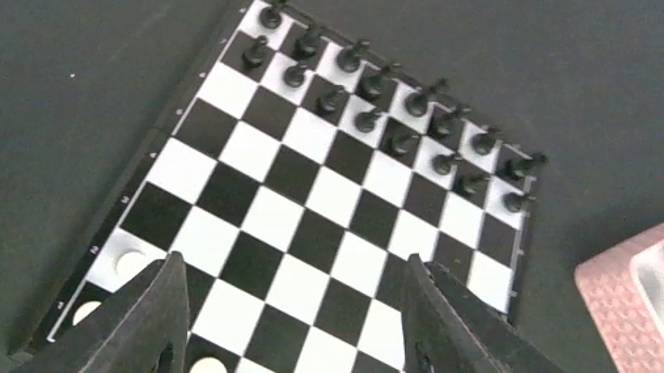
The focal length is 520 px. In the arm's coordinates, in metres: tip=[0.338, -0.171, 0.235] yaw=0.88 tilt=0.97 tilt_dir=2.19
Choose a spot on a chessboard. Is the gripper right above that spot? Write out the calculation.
Chessboard: pixel (301, 165)
Where the gripper would land: (157, 341)
Gap right in the picture ≈ 0.078 m
Gap up in the picture ≈ 0.108 m
Picture right, in the arm's axes = (cos(yaw), sin(yaw)) = (cos(0.88), sin(0.88)) = (0.637, 0.771)
Picture up, in the arm's axes = (-sin(yaw), cos(yaw)) = (-0.771, 0.637)
Move = gap right × picture right + gap up × picture up = 0.078 × (0.637, 0.771) + 0.108 × (-0.771, 0.637) = (-0.034, 0.129) m
Goal = tip + move = (0.338, -0.171) + (-0.034, 0.129) = (0.304, -0.042) m
Length of the move = √((-0.034)² + 0.129²) = 0.133 m
Lined up (within 0.02 m)? 0.133 ≥ 0.02, so no
